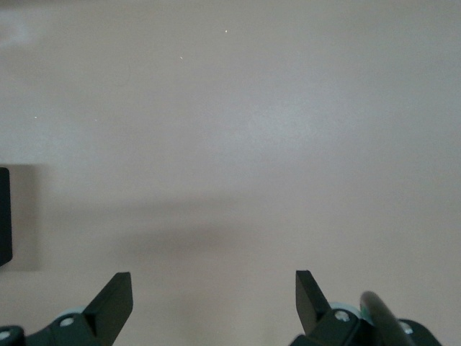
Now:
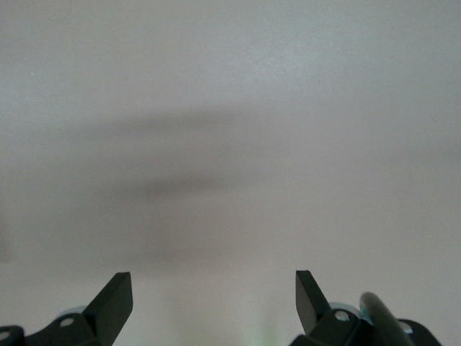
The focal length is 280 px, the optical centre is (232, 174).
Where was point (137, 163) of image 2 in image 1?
[164, 184]
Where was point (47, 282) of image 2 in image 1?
[77, 288]
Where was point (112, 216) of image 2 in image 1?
[140, 228]
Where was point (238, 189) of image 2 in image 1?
[242, 206]
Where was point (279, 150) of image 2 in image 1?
[273, 175]
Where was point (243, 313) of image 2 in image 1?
[245, 323]
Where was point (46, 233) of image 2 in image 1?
[85, 242]
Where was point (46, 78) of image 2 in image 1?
[105, 121]
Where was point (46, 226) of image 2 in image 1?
[86, 236]
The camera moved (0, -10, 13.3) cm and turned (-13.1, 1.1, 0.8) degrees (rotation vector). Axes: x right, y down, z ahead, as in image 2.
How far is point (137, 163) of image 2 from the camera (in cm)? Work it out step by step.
Same point in image 1: (164, 184)
Lens distortion: small
With the camera's turn undone = (164, 184) rotated by (13.1, -1.1, -0.8) degrees = (157, 120)
Shift in y = 120 - 163 = -43 px
Pixels from centre = 120 - 174 = -54 px
Depth = (focal length * move down - pixels from centre * move ahead) / shift = (280 * (-10) - (-54) * 13.3) / (-43) = (-2800 - (-718.2)) / (-43) = -2081.8 / (-43) = 48.4 cm
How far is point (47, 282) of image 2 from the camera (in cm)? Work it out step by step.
Same point in image 1: (77, 288)
Lens distortion: small
With the camera's turn undone = (77, 288) rotated by (13.1, -1.1, -0.8) degrees = (81, 221)
Shift in y = 221 - 282 = -61 px
Pixels from centre = 221 - 174 = 47 px
Depth = (focal length * move down - pixels from centre * move ahead) / shift = (280 * (-10) - 47 * 13.3) / (-61) = (-2800 - 625.1) / (-61) = -3425.1 / (-61) = 56.1 cm
